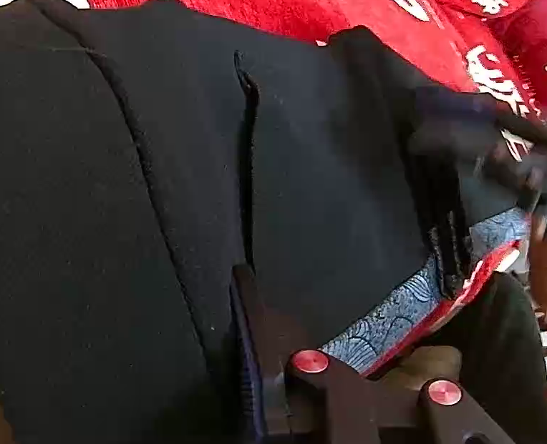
Could you estimate how much farther the spot at (255,174) is from the camera than the spot at (37,208)?
[A] 2 inches [B] 5 inches [C] 1 inch [D] 3 inches
[B]
